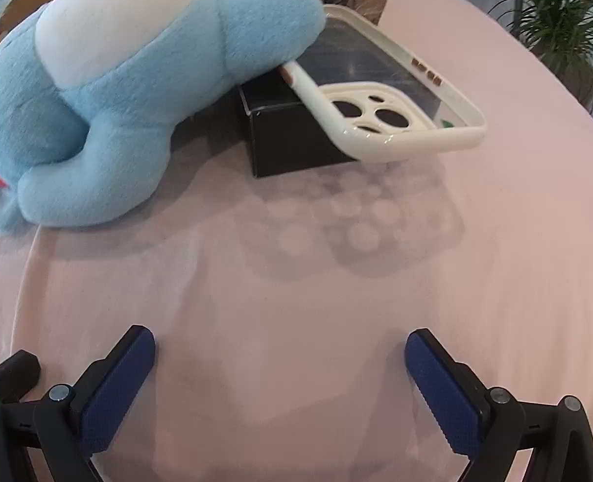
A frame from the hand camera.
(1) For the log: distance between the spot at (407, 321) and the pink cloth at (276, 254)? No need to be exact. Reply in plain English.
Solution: The segment joining the spot at (407, 321) and the pink cloth at (276, 254) has a length of 0.07 m.
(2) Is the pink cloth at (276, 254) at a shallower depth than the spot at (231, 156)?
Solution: yep
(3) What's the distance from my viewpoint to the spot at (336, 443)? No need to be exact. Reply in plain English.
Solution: The distance from the camera to the spot at (336, 443) is 0.11 m.
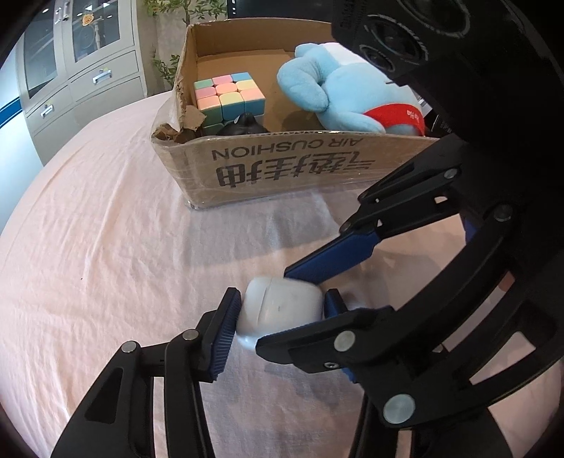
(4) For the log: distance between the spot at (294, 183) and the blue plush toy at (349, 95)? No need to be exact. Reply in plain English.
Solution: The segment joining the spot at (294, 183) and the blue plush toy at (349, 95) has a length of 0.09 m.
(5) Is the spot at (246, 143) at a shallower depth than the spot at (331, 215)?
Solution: yep
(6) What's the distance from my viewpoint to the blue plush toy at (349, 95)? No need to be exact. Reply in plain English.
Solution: The distance from the camera to the blue plush toy at (349, 95) is 0.15 m.
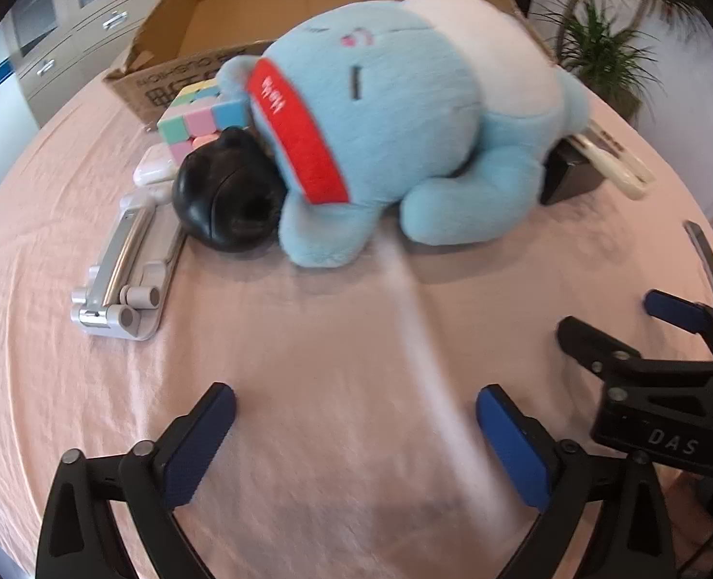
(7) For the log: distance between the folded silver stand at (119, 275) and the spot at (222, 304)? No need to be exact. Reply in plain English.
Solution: The segment joining the folded silver stand at (119, 275) and the spot at (222, 304) has a length of 0.06 m.
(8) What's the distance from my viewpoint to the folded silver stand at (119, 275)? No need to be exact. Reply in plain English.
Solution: The distance from the camera to the folded silver stand at (119, 275) is 0.12 m.
